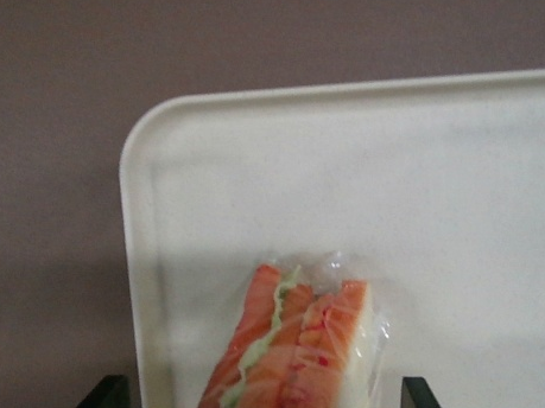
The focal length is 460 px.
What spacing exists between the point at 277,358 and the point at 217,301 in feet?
0.218

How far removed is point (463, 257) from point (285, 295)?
0.084 m

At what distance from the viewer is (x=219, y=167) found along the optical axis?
0.217 m

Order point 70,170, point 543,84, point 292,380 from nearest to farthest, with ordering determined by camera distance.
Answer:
point 292,380 < point 543,84 < point 70,170

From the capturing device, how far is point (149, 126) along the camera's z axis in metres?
0.213

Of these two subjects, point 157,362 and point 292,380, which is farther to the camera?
point 157,362

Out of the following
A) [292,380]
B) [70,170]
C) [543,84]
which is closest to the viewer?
[292,380]

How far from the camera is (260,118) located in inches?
8.45

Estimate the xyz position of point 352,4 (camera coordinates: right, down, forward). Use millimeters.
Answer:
(36, -90, 213)

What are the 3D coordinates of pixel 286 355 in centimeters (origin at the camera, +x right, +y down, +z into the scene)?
(0.5, 5.3, 15.9)

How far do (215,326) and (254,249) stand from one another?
1.63 inches

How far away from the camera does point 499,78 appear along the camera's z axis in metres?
0.198

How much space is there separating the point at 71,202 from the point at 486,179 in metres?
0.195

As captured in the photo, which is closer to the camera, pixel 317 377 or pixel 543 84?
pixel 317 377

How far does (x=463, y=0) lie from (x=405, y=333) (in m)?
0.154

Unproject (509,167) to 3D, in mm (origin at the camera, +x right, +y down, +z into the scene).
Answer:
(108, -16, 203)

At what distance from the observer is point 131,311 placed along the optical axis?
0.736 ft

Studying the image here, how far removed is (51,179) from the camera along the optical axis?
22.9cm

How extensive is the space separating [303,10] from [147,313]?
0.158 metres

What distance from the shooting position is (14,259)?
23.1 centimetres

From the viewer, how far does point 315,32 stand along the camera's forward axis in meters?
0.215

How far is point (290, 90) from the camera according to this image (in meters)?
0.204

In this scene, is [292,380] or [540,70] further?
[540,70]
